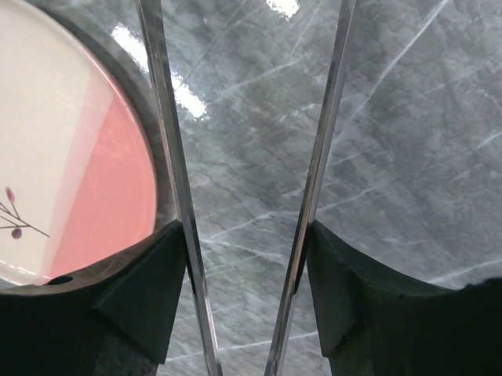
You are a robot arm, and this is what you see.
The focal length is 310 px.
What about the cream-and-pink plate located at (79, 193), within 0.2 m of the jaw tips? Answer yes or no. Yes
